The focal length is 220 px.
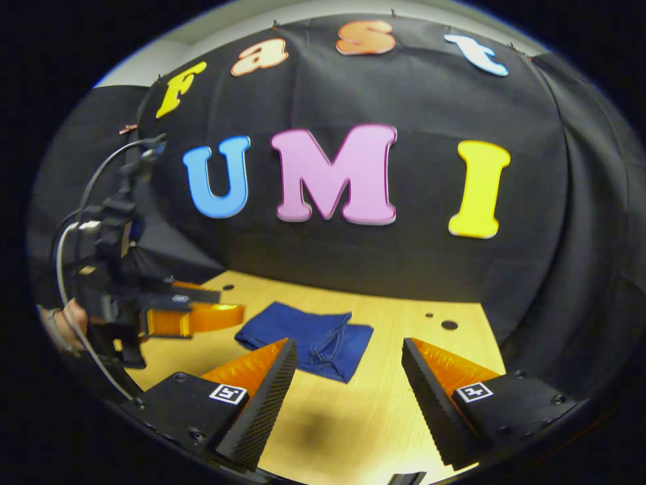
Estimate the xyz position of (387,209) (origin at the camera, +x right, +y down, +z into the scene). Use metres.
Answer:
(0.169, -0.100, 0.541)

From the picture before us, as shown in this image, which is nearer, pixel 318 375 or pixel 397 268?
pixel 318 375

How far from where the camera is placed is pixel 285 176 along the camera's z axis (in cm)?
60.4

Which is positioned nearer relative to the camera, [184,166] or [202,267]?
[184,166]

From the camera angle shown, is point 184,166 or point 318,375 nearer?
point 318,375

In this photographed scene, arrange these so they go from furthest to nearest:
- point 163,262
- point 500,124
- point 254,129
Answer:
point 163,262
point 254,129
point 500,124

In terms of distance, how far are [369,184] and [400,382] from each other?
1.799ft

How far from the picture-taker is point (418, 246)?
0.563 m

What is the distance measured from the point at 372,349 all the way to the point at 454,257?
1.220ft

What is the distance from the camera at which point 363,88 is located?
42.2 cm

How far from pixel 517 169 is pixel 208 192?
981 millimetres

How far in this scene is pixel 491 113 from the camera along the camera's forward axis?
1.071ft

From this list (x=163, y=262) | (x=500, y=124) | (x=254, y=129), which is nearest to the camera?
(x=500, y=124)

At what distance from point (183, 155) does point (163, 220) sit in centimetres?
37.7

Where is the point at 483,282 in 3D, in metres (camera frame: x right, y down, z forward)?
(0.503, 0.142, 0.533)

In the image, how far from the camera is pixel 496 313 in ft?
1.806

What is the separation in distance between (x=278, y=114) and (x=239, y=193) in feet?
1.042

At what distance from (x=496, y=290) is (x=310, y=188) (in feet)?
2.298

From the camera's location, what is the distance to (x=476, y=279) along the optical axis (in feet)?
1.768

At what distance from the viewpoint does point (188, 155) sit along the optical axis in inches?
25.00

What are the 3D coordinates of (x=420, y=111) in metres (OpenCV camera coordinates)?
(0.230, -0.374, 0.403)

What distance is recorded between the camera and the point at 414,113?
41.0 centimetres

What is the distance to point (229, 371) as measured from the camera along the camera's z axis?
9.5cm
